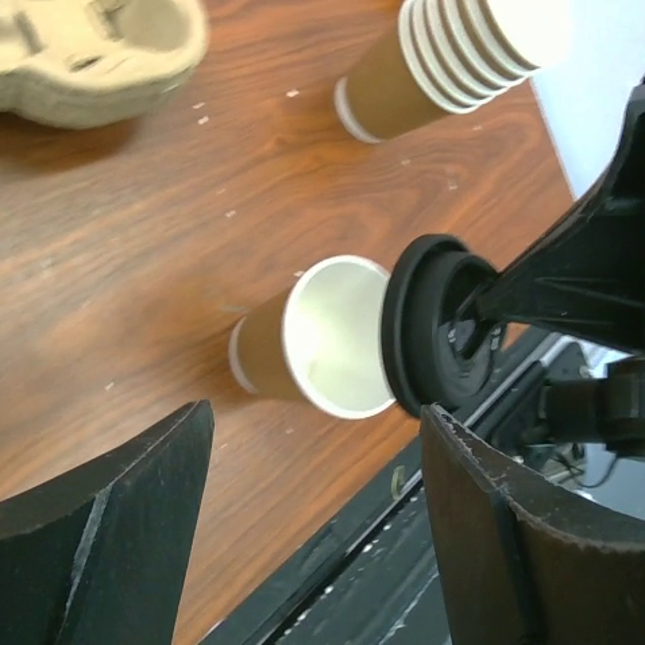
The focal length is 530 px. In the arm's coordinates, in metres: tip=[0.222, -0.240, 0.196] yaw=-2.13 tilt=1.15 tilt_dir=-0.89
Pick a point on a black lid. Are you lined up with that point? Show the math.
Black lid: pixel (440, 347)
Going straight down, the gripper lands at: (128, 424)
Error right in the picture ≈ 0.082 m
Error up in the picture ≈ 0.031 m
Picture right, in the arm's axes = (cos(yaw), sin(yaw)) = (cos(-2.13), sin(-2.13)) = (-0.531, -0.848)
Picture up, in the arm's axes = (-sin(yaw), cos(yaw)) = (0.848, -0.531)
Move = error right · picture right + error up · picture up = 0.082 · (-0.531, -0.848) + 0.031 · (0.848, -0.531) = (-0.017, -0.086) m
Goal = tip + move = (0.222, -0.240) + (-0.017, -0.086) = (0.205, -0.326) m
Length of the move = √((-0.017)² + (-0.086)²) = 0.088 m
Lined up (within 0.02 m)? 0.088 ≥ 0.02, so no
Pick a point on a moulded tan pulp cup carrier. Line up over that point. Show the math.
Moulded tan pulp cup carrier: pixel (45, 74)
Going straight down, the gripper lands at: (128, 424)
Error right in the picture ≈ -0.067 m
Error up in the picture ≈ 0.145 m
Picture right, in the arm's axes = (cos(yaw), sin(yaw)) = (cos(-2.13), sin(-2.13)) = (-0.531, -0.848)
Picture up, in the arm's axes = (-sin(yaw), cos(yaw)) = (0.848, -0.531)
Move = error right · picture right + error up · picture up = -0.067 · (-0.531, -0.848) + 0.145 · (0.848, -0.531) = (0.159, -0.020) m
Goal = tip + move = (0.222, -0.240) + (0.159, -0.020) = (0.381, -0.260) m
Length of the move = √(0.159² + (-0.020)²) = 0.160 m
Lined up already (within 0.02 m)? 0.160 ≥ 0.02, so no
